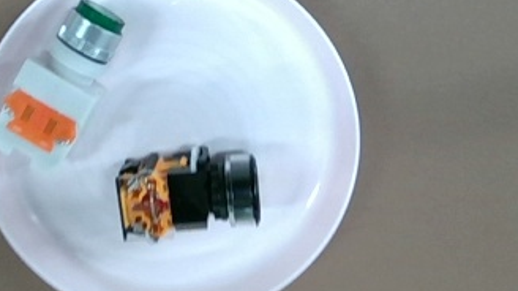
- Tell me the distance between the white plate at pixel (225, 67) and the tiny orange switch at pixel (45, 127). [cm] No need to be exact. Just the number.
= 9
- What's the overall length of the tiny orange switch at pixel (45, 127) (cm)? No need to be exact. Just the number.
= 3
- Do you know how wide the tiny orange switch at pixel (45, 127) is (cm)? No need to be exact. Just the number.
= 2
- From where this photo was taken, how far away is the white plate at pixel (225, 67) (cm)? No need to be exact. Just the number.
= 30
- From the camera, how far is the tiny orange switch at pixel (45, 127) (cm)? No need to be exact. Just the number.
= 28
